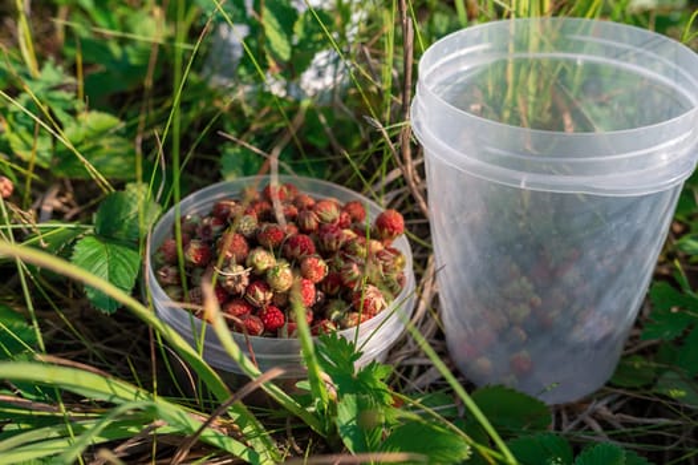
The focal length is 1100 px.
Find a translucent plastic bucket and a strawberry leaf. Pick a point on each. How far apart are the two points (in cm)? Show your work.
Translucent plastic bucket: pixel (276, 348), depth ≈ 44.4 cm
Strawberry leaf: pixel (106, 267), depth ≈ 46.8 cm
Offset in the image plane ≈ 8.0 cm
Depth offset = 46.8 − 44.4 = 2.4 cm
Distance = √(offset in the image plane² + depth offset²) = √(8.0² + 2.4²) = 8.4 cm
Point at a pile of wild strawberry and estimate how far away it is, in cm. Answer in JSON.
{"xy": [285, 261], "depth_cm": 46.3}
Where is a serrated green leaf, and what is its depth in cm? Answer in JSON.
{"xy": [512, 409], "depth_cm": 47.1}
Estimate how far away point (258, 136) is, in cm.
55.8
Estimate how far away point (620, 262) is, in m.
0.466
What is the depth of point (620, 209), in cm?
44.9
